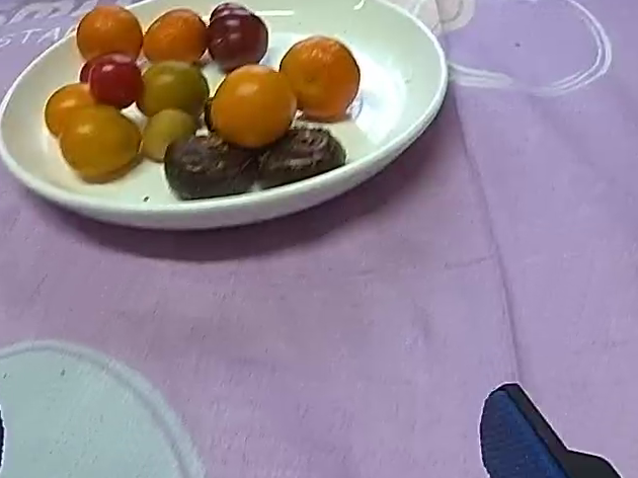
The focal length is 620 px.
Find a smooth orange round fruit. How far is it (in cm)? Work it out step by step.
Pixel: (253, 108)
Edges: (235, 144), (272, 70)
Apparent span = √((272 - 235)² + (144 - 70)²) = 83 px
Actual span ≈ 3.8 cm
Depth = focal length × actual span / apparent span = 620 × 3.8 / 83 = 28.4 cm
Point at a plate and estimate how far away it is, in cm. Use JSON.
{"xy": [400, 58], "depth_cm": 36.2}
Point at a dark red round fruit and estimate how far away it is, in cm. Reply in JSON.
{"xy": [113, 80], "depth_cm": 31.4}
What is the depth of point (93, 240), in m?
0.299
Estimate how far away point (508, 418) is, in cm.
10.2
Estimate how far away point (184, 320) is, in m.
0.254
